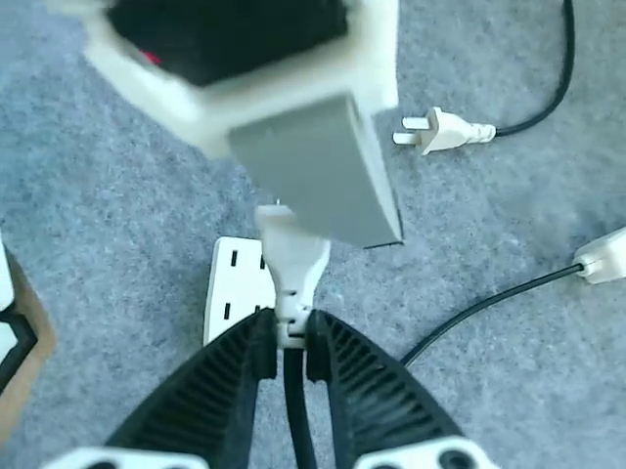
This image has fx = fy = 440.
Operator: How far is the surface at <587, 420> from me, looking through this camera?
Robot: 7.9 in
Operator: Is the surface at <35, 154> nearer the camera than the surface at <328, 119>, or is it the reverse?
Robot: The surface at <328, 119>
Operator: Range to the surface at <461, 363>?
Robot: 7.8 in
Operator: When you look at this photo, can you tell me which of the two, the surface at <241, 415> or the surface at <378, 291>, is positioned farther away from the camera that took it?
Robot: The surface at <378, 291>
